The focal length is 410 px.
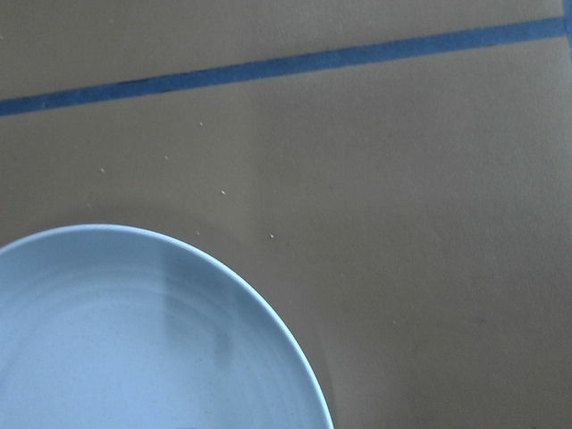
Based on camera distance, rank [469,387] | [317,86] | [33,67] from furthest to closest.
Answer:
[33,67], [317,86], [469,387]

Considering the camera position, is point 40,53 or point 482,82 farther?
point 40,53

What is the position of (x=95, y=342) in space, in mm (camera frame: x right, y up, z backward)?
(-100, -68, -216)

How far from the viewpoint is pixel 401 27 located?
0.711 feet

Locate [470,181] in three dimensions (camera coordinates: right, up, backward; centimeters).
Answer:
(9.1, 1.5, -20.4)

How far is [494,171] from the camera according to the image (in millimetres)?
203

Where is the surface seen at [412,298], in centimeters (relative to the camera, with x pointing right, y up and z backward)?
(6.1, -4.2, -20.3)

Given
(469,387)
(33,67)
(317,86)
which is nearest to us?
(469,387)

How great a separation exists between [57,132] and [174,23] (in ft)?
0.30

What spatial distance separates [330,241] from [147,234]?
8.9 centimetres

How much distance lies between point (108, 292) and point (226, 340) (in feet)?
0.22

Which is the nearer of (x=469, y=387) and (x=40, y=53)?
(x=469, y=387)

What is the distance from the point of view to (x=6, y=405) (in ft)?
0.71

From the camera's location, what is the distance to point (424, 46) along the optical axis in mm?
214

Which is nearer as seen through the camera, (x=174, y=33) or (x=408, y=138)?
(x=408, y=138)

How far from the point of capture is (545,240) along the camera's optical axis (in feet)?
0.65

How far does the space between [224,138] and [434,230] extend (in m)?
0.12

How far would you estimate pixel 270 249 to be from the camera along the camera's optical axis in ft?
0.71

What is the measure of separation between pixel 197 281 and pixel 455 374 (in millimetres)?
131

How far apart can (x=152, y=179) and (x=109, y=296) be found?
2.59 inches

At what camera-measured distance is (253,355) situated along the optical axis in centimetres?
19.8

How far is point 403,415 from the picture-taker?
0.650 ft

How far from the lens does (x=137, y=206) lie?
0.748ft
